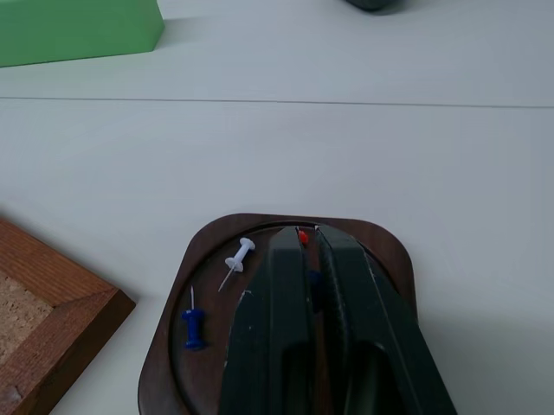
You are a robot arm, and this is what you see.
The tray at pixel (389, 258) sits 0.131 m from the camera.
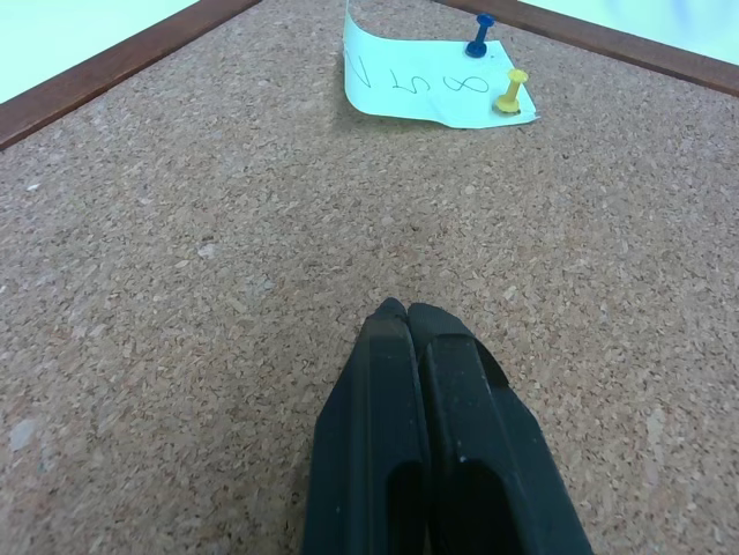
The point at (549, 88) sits 0.164 m from the camera.
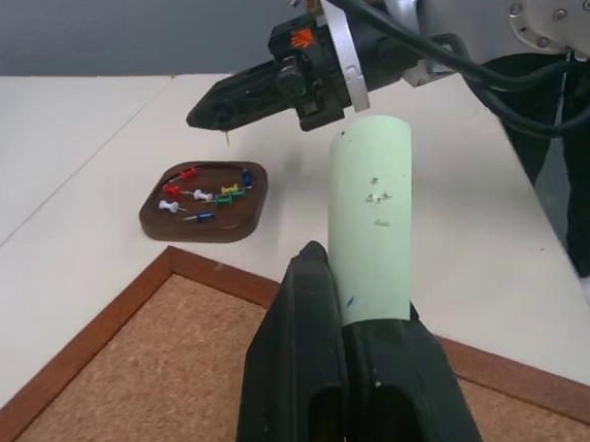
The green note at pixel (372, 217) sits 0.080 m from the camera.
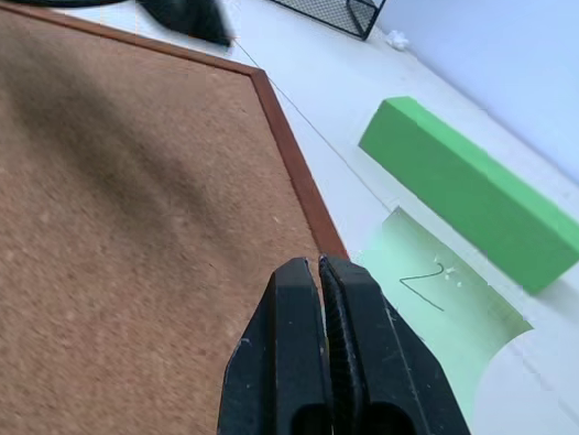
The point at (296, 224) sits 0.253 m from the camera.
